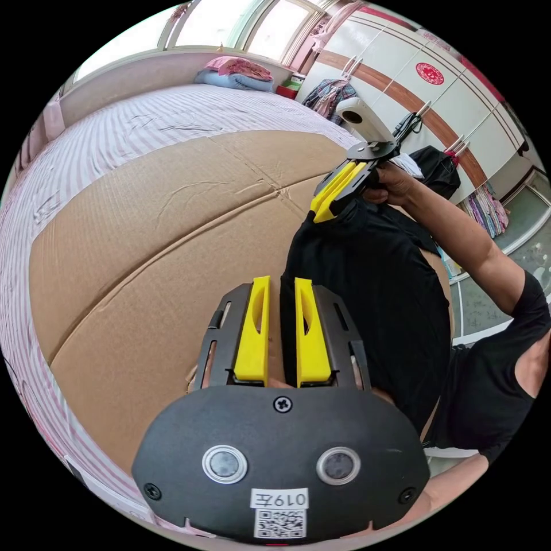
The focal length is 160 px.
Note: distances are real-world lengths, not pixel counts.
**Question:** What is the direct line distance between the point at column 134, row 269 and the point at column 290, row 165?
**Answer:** Approx. 18 inches.

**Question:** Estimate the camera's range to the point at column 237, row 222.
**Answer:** Approx. 11 inches.

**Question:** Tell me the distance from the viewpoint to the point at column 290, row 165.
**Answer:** Approx. 16 inches.

